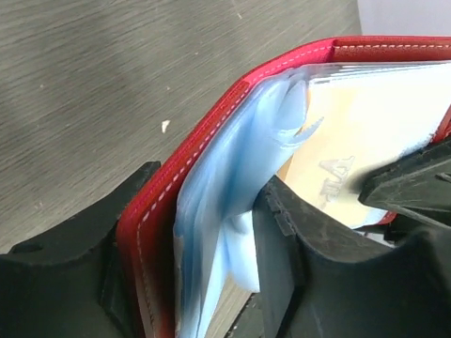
Q: How far do the arm's fingertips sit from the wallet at x=143, y=233 (cm)?
A: 6 cm
